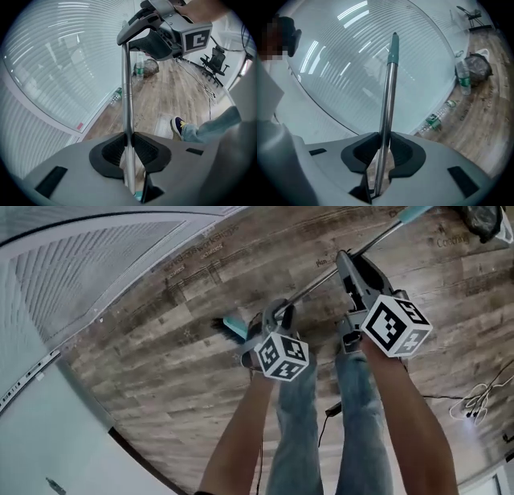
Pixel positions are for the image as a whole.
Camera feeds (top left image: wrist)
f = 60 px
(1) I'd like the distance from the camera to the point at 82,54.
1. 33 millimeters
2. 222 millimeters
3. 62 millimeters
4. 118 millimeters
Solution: 2
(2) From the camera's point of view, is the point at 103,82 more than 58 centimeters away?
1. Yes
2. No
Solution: 2
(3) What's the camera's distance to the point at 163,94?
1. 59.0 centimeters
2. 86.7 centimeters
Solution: 1
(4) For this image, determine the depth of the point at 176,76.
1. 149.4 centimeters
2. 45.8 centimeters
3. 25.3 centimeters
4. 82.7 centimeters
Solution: 4
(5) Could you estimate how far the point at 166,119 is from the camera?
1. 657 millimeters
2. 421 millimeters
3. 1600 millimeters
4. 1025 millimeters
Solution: 2
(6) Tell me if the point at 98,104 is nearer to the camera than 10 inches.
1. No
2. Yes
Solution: 1
